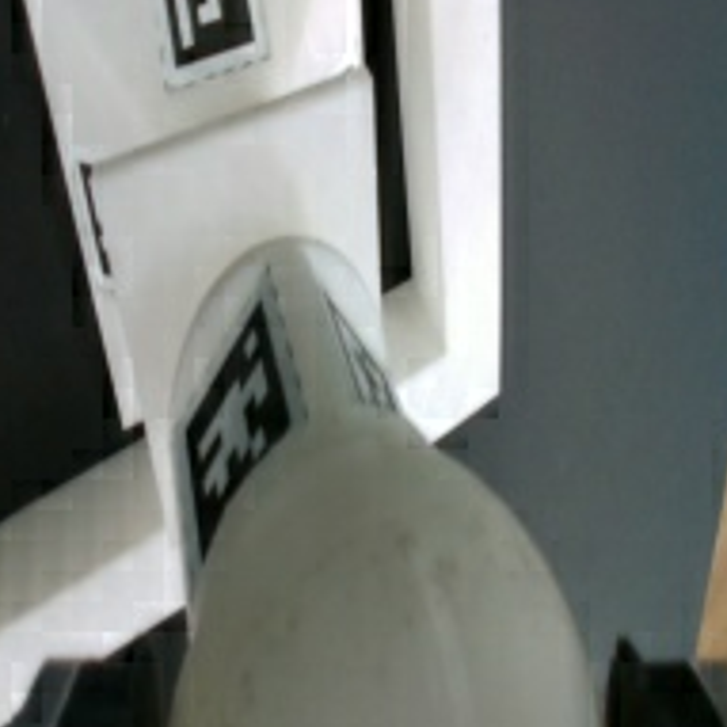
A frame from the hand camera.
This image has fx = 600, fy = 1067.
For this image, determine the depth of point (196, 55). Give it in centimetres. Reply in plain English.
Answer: Looking through the camera, point (196, 55) is about 15.2 centimeters away.
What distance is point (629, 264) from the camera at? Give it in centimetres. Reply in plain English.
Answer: Point (629, 264) lies at roughly 25.7 centimeters from the camera.
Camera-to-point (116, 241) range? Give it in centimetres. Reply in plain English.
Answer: Point (116, 241) lies at roughly 13.5 centimeters from the camera.
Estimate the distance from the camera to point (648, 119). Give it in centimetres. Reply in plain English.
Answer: As far as I can tell, point (648, 119) is 23.6 centimeters from the camera.
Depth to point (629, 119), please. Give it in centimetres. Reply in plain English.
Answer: The image puts point (629, 119) at a depth of 23.3 centimeters.
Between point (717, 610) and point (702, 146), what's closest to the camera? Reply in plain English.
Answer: Between point (717, 610) and point (702, 146), the one that comes first in depth is point (702, 146).
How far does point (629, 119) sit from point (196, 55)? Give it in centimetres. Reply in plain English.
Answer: As the crow flies, point (196, 55) to point (629, 119) is 16.5 centimeters.
